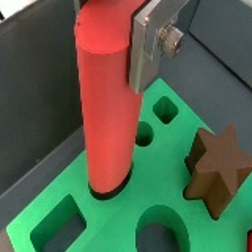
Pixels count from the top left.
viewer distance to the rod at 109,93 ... 5.8in
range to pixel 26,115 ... 11.6in
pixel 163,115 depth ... 13.8in
